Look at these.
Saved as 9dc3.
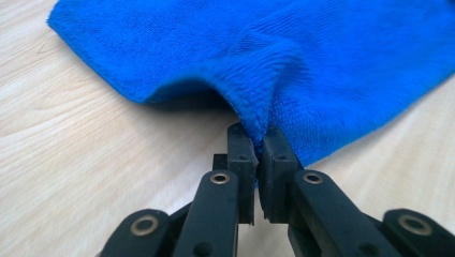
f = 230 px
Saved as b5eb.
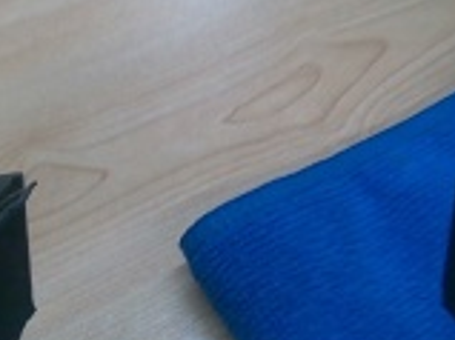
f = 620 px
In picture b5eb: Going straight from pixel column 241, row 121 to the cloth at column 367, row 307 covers 7 cm.
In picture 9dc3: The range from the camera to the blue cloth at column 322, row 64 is 16 cm.
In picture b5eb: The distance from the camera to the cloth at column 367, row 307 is 14 cm.
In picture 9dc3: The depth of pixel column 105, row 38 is 17 cm.
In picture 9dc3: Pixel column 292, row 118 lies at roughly 11 cm from the camera.
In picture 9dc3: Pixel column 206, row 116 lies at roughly 15 cm from the camera.
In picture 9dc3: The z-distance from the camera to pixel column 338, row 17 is 18 cm.
